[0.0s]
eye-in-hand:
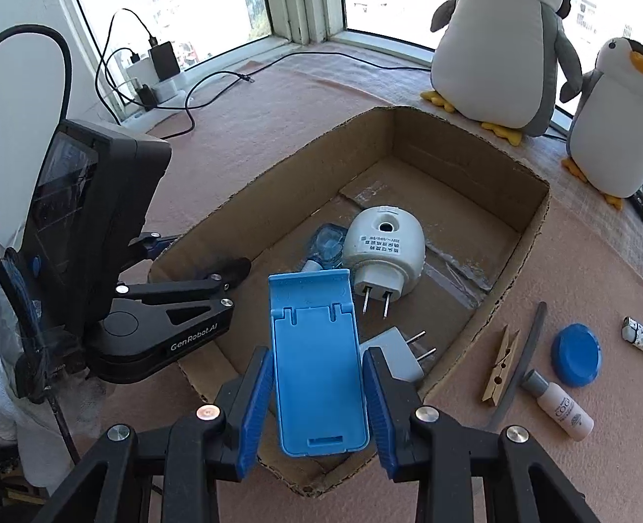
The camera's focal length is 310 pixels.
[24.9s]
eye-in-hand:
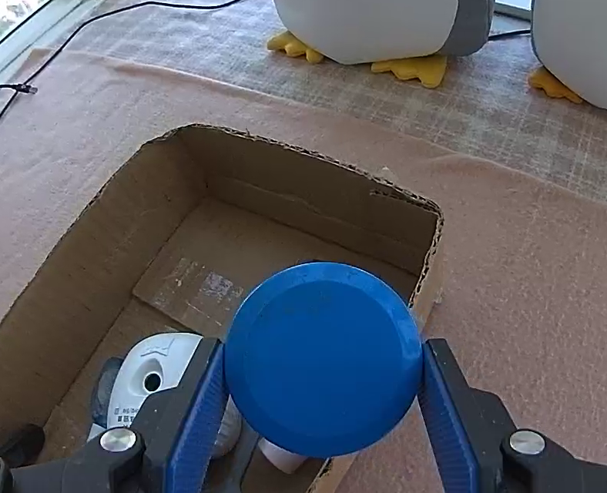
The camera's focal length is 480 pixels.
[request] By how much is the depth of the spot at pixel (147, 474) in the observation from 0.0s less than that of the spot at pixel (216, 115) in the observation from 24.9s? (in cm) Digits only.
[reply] 29.0
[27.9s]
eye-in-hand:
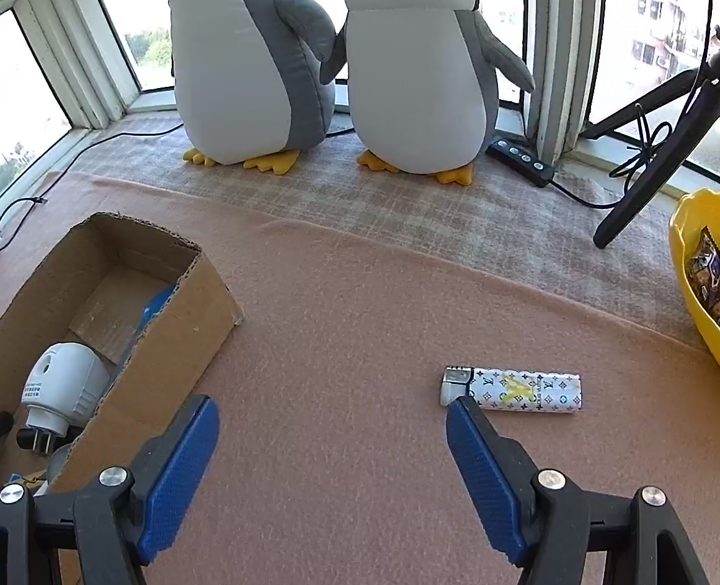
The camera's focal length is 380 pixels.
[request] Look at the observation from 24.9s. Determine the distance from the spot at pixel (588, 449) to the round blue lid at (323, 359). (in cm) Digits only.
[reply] 15.8
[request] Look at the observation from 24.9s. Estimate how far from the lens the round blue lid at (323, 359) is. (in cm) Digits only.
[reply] 11.1
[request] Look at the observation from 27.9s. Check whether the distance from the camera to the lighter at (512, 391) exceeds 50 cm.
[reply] nope
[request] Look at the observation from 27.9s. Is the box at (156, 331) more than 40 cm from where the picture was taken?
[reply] nope
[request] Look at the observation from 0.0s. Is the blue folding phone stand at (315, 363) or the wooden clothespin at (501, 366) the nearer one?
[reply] blue folding phone stand
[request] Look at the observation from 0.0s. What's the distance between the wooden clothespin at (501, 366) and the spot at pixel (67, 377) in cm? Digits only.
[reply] 24.8
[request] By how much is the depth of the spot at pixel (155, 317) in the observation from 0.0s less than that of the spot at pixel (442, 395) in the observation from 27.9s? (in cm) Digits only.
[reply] 6.9
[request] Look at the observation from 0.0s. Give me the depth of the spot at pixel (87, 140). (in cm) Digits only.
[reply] 8.6
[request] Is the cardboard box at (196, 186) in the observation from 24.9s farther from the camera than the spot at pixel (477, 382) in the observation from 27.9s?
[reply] yep
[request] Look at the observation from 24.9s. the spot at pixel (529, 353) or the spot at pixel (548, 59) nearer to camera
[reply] spot at pixel (529, 353)
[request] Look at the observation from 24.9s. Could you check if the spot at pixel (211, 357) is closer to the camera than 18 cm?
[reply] yep
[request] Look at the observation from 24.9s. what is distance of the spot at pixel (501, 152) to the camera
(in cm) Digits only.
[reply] 27.9
